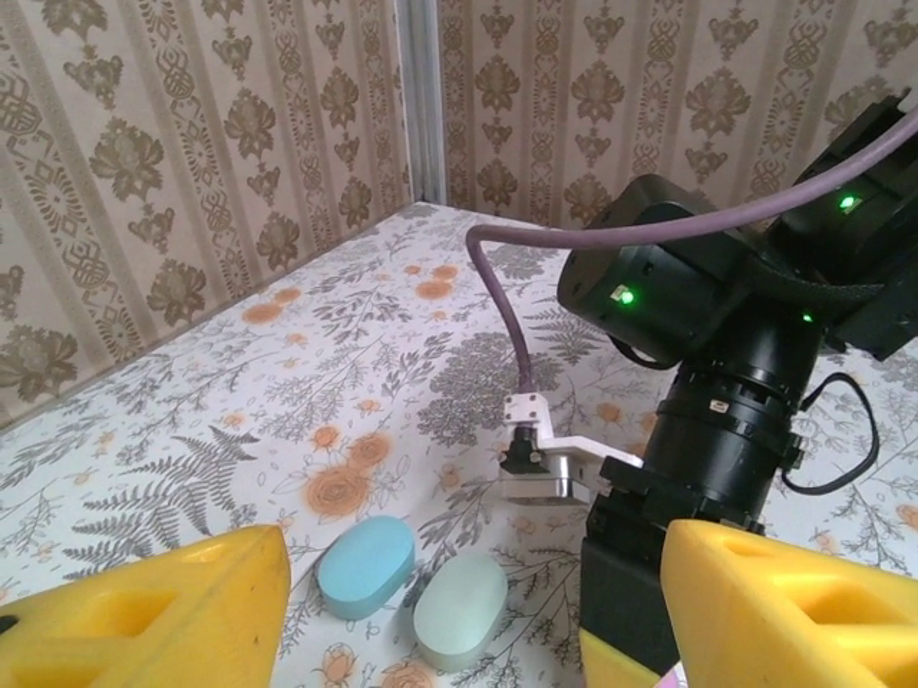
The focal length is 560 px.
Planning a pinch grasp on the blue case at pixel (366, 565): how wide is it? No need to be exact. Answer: about 0.06 m
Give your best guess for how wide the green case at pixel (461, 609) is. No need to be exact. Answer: about 0.04 m
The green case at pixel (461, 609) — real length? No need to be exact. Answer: about 0.06 m
